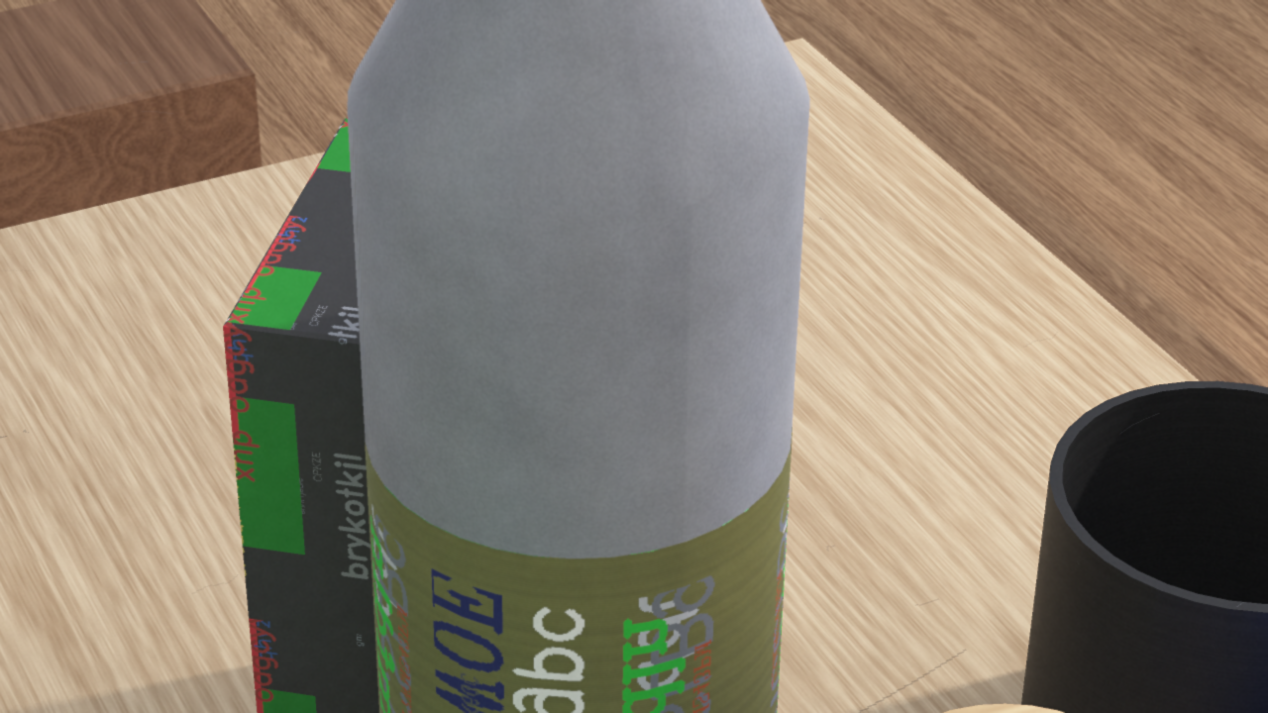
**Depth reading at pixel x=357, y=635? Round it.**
63 cm

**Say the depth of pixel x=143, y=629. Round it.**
76 cm

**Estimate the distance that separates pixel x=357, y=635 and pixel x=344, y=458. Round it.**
5 cm

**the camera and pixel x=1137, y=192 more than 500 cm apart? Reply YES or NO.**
NO

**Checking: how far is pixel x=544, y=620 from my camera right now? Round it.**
55 cm

